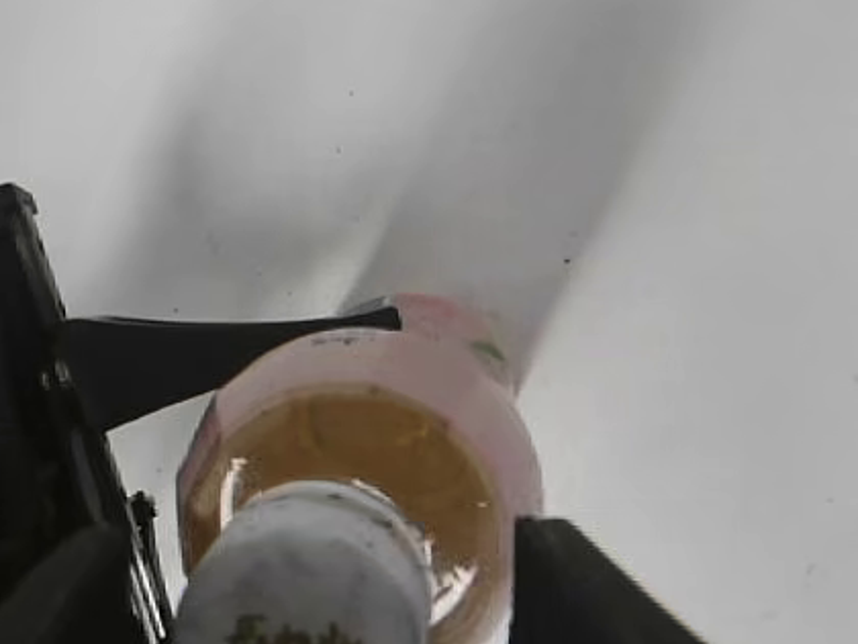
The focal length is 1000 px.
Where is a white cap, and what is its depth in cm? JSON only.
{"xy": [307, 606], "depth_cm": 11.5}
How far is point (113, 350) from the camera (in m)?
0.200
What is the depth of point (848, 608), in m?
0.325
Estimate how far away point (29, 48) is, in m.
0.333
